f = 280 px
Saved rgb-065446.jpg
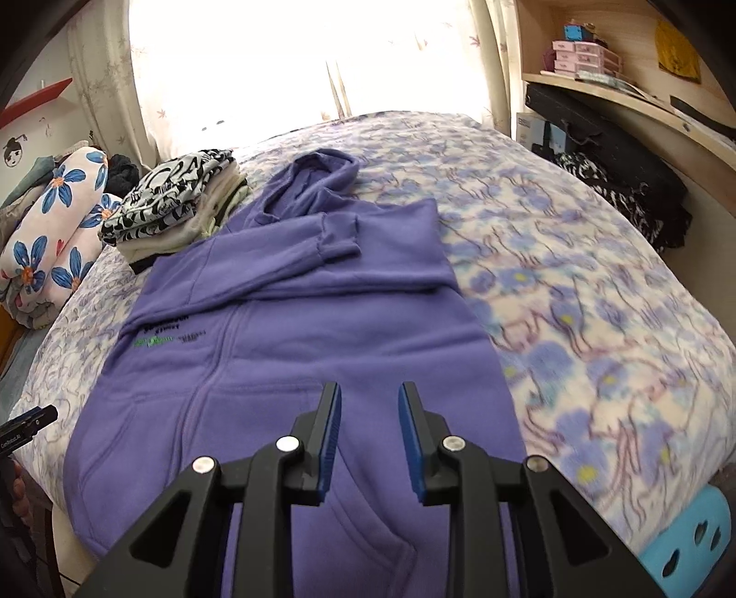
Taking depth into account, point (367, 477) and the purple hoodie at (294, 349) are 5.5 inches apart.
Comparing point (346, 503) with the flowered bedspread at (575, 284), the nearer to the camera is point (346, 503).
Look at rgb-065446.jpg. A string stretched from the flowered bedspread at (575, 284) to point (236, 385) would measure 14.5 inches.
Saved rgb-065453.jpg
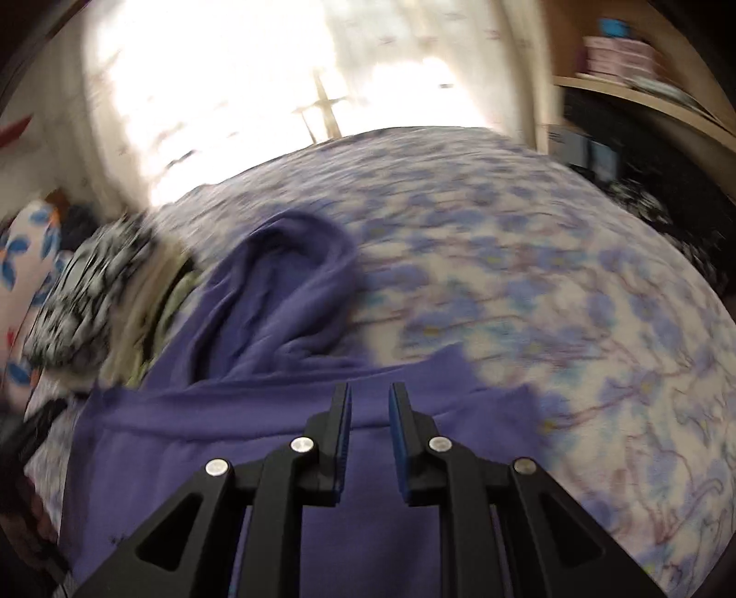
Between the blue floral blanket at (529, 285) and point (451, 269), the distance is 3.5 inches.
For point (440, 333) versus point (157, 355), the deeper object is point (157, 355).
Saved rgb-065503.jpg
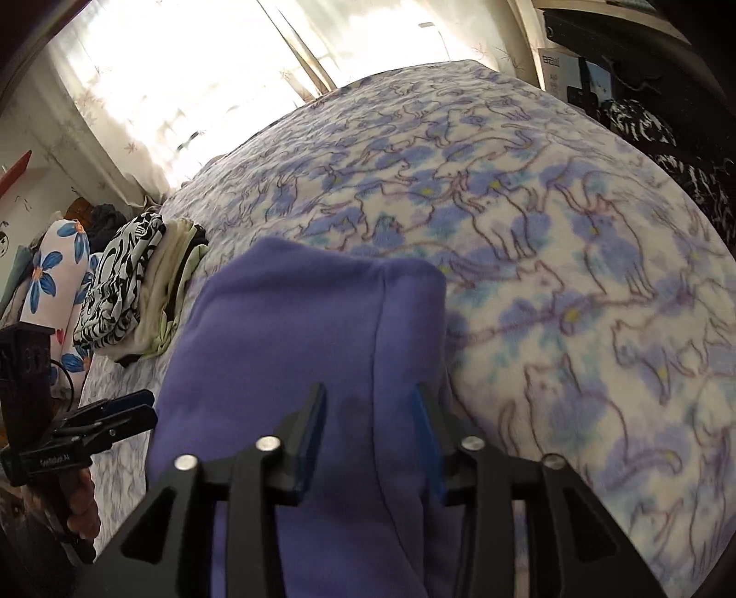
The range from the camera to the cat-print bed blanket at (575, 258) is 7.5 inches.
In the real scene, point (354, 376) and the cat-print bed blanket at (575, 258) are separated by 8.1 inches, point to point.
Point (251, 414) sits 5.4 inches from the camera.
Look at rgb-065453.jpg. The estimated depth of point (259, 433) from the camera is 7.0 inches.
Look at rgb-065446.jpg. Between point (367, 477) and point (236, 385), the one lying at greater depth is point (236, 385).
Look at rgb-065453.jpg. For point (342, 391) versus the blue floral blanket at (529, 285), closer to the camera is point (342, 391).
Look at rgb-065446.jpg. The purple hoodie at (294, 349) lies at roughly 9.9 inches from the camera.
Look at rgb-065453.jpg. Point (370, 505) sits 5.4 inches from the camera.
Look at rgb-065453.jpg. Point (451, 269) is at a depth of 11.7 inches.
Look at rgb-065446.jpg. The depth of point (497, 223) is 14.5 inches.
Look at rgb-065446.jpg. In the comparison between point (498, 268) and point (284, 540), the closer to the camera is point (284, 540).
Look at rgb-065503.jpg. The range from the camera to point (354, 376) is 5.7 inches.
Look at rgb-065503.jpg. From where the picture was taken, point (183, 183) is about 43.8 inches away.
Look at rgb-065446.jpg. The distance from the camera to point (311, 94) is 41.0 inches.
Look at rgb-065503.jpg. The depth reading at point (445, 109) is 15.2 inches.
